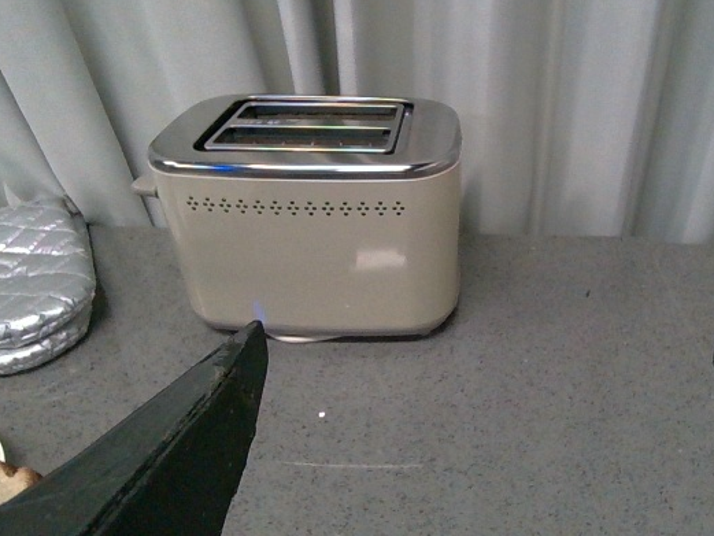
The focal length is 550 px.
Q: how far are the fingertips from the toaster, in cm? No need to be exact. Answer in JSON.
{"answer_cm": 33}

